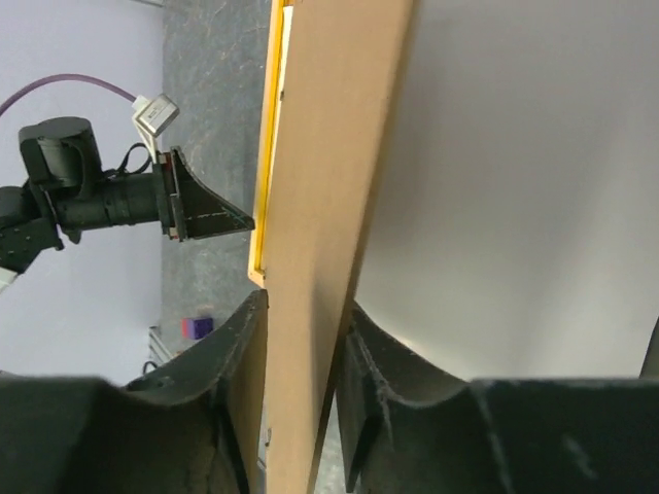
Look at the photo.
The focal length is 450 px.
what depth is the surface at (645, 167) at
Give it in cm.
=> I'd estimate 23.4 cm.
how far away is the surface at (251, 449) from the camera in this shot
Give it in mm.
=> 101 mm from the camera.
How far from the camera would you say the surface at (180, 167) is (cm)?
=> Looks like 45.2 cm.
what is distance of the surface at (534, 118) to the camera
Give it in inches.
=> 10.9 in, roughly.
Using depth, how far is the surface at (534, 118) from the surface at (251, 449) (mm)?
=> Approximately 259 mm.
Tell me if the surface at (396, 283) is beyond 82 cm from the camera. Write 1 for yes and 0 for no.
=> 0
